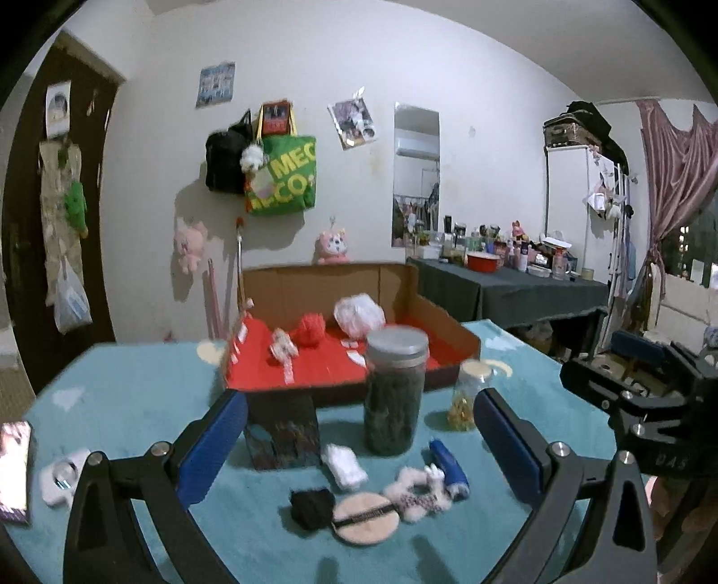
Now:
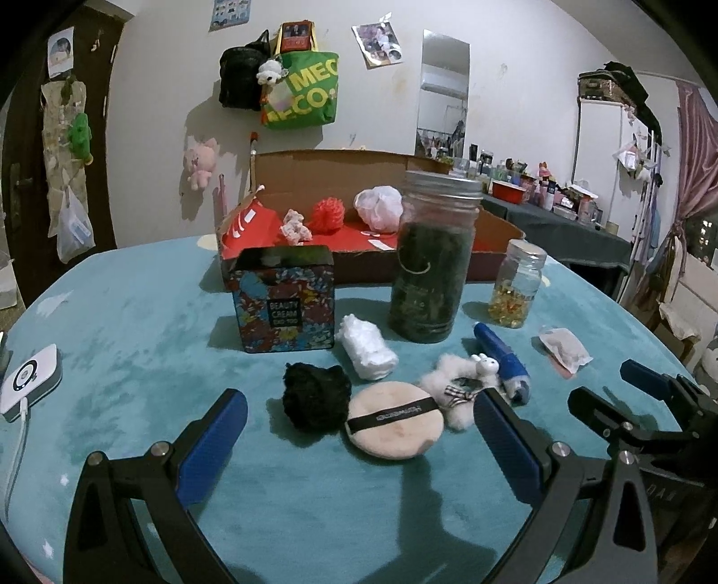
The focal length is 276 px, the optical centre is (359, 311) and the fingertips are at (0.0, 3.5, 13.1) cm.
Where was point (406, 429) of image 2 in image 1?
[372, 526]
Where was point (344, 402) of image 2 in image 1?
[331, 511]
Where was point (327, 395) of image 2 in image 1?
[320, 509]
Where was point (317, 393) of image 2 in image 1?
[312, 510]
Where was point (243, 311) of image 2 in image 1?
[253, 447]
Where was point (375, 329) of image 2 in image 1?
[351, 452]
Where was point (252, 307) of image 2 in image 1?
[259, 445]
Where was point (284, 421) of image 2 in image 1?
[292, 523]
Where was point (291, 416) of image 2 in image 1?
[297, 522]
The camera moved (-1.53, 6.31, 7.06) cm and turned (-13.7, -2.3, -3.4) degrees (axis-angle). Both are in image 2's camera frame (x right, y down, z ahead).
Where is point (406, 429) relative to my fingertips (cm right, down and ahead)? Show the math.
Same point in image 1: (372, 526)
Lens distortion: too large to triangulate
Depth ≈ 13.2 cm
Right of the camera ≈ 2.4 cm
Down from the camera ≈ 6.1 cm
Offset = (right, down, depth) - fingertips = (2.4, 6.1, 13.2) - (0.0, 3.5, 13.1) = (2.4, 2.6, 0.1) cm
Between the fingers? no
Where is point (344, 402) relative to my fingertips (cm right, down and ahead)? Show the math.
Same point in image 1: (331, 511)
Lens distortion: too large to triangulate
Depth ≈ 13.6 cm
Right of the camera = (x - centre x) · depth / focal length = (344 - 359) · 13.6 / 276 = -0.7 cm
Down from the camera = (y - centre y) · depth / focal length = (402 - 311) · 13.6 / 276 = 4.5 cm
Offset = (right, down, depth) - fingertips = (-0.7, 4.5, 13.6) - (0.0, 3.5, 13.1) = (-0.7, 1.0, 0.5) cm
Between the fingers? maybe
